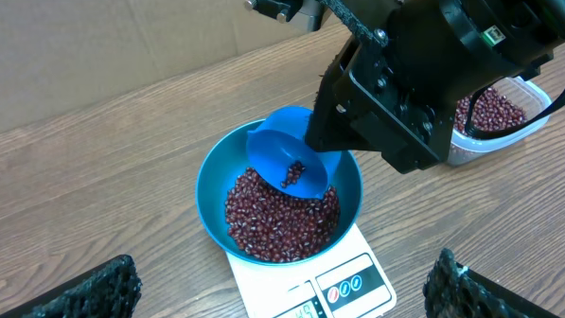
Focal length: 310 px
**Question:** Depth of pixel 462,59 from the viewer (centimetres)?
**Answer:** Close to 12.6cm.

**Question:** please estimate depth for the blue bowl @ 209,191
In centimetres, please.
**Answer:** Roughly 33.4cm from the viewpoint.

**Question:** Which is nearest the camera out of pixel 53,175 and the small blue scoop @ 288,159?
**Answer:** I'd say the small blue scoop @ 288,159.

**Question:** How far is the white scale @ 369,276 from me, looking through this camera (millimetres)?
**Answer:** The depth is 336mm.

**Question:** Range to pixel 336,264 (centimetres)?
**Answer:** Looks like 34.2cm.

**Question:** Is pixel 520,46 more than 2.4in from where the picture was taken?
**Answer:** Yes

